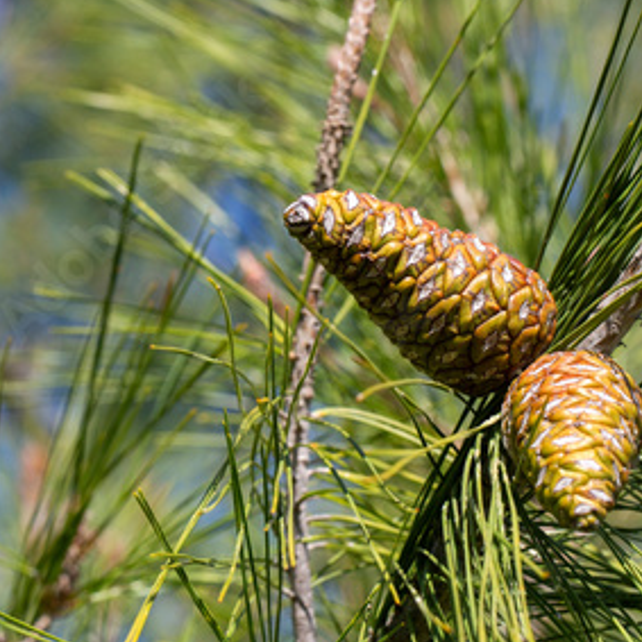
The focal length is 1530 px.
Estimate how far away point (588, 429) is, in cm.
41.7
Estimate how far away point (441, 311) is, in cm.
44.2
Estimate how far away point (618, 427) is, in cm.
42.3
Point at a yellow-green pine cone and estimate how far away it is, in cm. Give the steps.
Position in the image: (429, 286)
Edge pixels: (296, 200), (536, 357)
Span in pixels = sqrt((536 - 296)^2 + (357 - 200)^2) = 287 px
Physical span: about 8.3 cm
Depth = focal length * physical span / span in pixels = 1530 * 8.3 / 287 = 44.2 cm
